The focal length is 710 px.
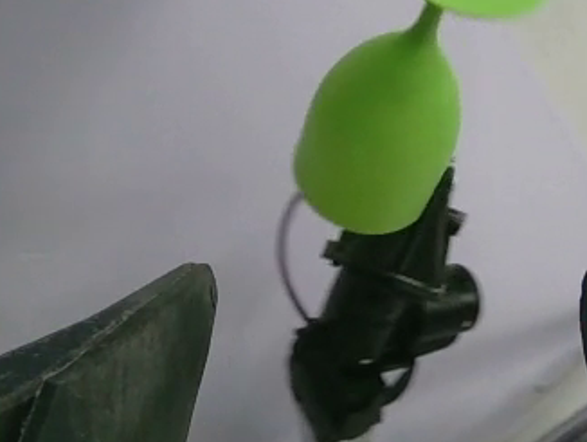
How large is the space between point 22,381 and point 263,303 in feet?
2.699

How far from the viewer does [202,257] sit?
2.967ft

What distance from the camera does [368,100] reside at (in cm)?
32.4

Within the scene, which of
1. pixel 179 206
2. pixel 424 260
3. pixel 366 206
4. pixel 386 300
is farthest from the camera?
pixel 179 206

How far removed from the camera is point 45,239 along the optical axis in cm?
90.8

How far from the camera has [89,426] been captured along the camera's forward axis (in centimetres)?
9.8

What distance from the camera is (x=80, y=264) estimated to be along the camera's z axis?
0.906 meters

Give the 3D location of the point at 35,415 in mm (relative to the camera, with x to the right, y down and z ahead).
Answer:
(-29, 22, 86)

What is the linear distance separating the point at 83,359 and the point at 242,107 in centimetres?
82.3

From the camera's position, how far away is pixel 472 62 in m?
0.928

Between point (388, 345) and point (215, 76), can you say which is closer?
point (388, 345)

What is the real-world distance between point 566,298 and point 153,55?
24.89 inches

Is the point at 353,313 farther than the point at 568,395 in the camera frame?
No

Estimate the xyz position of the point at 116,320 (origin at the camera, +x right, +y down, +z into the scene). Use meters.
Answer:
(-0.027, 0.015, 0.114)

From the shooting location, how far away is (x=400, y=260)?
0.415 meters

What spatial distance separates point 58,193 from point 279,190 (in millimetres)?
266

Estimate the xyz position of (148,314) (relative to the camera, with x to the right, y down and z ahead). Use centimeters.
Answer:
(-2.3, 1.5, 11.8)

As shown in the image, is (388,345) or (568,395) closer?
(388,345)

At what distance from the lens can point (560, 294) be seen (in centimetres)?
93.6

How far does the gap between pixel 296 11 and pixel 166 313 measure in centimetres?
83.2

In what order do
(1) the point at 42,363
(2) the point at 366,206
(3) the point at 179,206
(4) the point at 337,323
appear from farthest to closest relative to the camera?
1. (3) the point at 179,206
2. (4) the point at 337,323
3. (2) the point at 366,206
4. (1) the point at 42,363

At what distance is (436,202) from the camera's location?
392mm

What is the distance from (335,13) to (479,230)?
1.124ft
